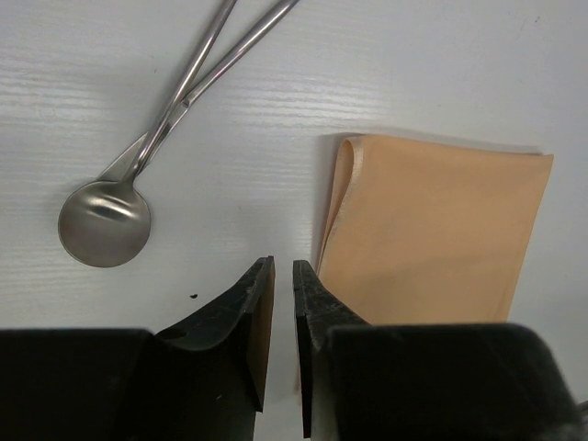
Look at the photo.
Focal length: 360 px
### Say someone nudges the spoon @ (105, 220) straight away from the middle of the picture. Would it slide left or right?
left

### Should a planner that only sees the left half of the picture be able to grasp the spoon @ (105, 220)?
yes

